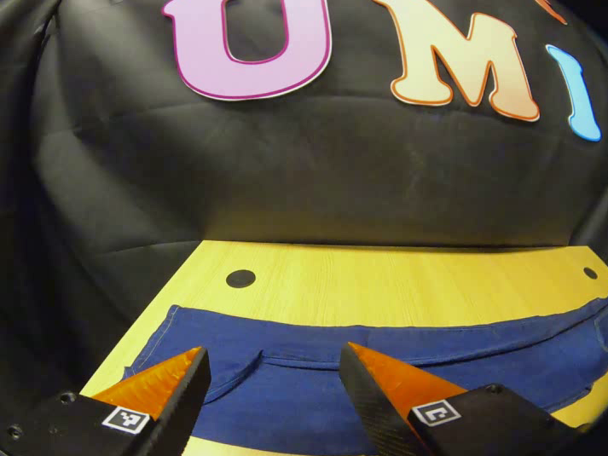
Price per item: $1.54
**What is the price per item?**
$1.54

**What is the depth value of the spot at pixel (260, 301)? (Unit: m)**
0.428

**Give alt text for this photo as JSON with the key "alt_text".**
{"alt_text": "A gripper over a table with blue denim trousers on it, in front of a black sheet with colourful letters"}

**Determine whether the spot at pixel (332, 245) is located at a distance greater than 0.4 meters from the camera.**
yep

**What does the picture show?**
A gripper with two orange and black fingers reaches toward dark blue fabric lying on a light wood table, with large colourful letters on a black backdrop behind.

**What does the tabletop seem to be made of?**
Wood or wood-effect laminate

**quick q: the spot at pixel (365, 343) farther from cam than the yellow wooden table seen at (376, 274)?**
nope

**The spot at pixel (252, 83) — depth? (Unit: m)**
0.383

